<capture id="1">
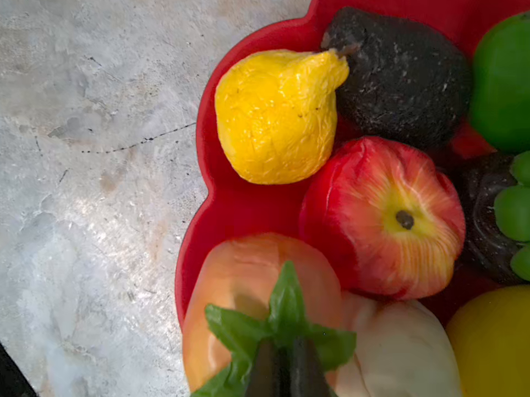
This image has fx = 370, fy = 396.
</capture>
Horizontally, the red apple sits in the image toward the right.
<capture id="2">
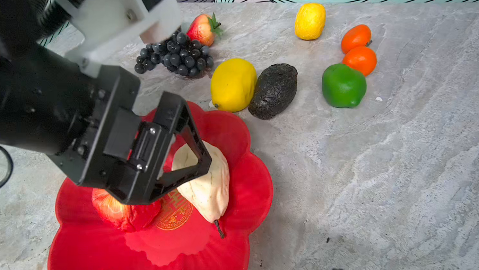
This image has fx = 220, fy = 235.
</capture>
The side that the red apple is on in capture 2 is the left.
